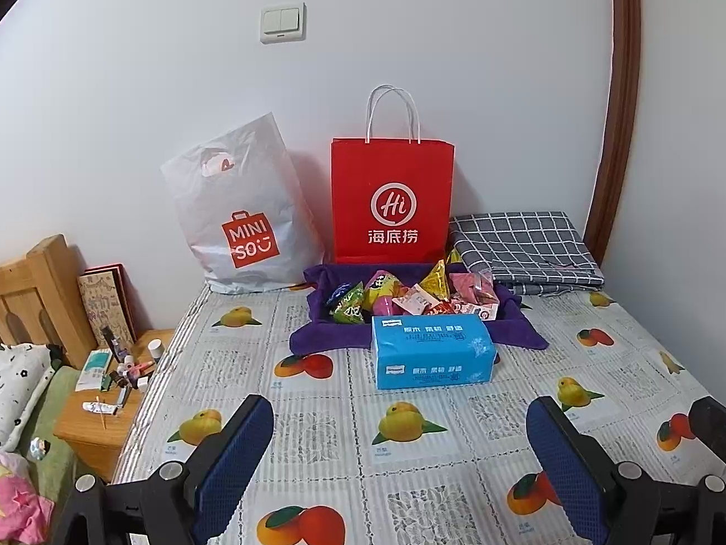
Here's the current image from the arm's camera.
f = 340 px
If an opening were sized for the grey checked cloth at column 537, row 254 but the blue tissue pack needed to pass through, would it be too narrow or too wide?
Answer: too wide
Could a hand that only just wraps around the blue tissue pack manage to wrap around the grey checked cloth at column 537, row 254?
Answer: no
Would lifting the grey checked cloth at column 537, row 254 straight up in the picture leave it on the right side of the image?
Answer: yes
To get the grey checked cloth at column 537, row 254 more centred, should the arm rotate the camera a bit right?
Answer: yes
